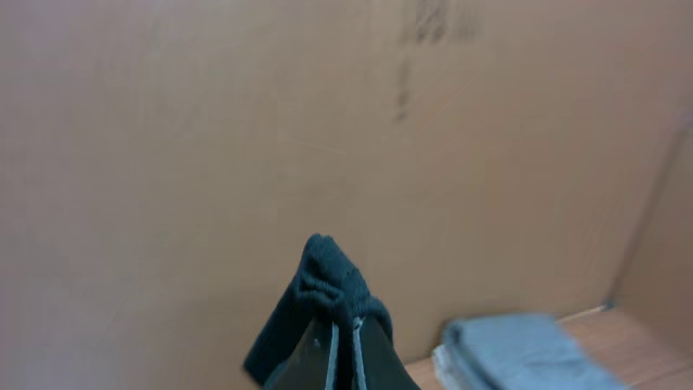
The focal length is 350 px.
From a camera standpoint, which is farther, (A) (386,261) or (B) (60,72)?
(A) (386,261)

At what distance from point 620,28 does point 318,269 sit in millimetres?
649

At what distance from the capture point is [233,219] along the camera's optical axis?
18.13 inches

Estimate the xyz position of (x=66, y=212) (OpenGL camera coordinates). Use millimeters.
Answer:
(-316, -19, -391)

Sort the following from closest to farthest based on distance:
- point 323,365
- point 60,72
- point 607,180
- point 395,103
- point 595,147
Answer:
1. point 323,365
2. point 60,72
3. point 395,103
4. point 595,147
5. point 607,180

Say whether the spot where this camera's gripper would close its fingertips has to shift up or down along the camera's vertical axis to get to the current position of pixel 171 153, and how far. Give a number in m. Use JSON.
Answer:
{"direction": "up", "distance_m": 0.082}

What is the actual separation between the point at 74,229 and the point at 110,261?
0.196 feet

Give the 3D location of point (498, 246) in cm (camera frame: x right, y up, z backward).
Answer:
(28.8, -9.6, -66.9)

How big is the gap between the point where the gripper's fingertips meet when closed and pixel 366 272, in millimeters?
507

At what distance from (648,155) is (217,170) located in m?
0.792

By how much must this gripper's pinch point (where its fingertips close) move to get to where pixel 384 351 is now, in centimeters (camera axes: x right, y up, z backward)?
(0.8, 0.4, 2.9)

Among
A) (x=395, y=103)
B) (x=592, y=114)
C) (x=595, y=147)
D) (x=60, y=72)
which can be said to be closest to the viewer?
(x=60, y=72)

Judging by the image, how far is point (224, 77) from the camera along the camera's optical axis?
1.232 feet

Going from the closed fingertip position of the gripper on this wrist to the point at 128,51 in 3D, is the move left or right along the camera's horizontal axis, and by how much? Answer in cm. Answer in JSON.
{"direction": "left", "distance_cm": 21.2}

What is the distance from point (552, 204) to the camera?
26.04 inches

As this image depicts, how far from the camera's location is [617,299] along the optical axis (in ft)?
2.870

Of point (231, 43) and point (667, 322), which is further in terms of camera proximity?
point (667, 322)

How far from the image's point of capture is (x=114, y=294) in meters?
0.464

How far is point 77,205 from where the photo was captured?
0.390m

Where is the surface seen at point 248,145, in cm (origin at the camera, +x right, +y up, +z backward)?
(-11.8, 6.0, -41.9)

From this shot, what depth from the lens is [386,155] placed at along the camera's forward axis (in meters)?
0.494

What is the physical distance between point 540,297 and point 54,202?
0.896 metres

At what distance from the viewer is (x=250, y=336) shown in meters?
0.579

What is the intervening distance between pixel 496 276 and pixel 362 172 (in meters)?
0.405

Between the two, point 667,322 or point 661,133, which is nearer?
point 661,133

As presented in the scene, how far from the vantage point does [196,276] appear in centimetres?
48.9

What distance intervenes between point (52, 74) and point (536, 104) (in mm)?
606
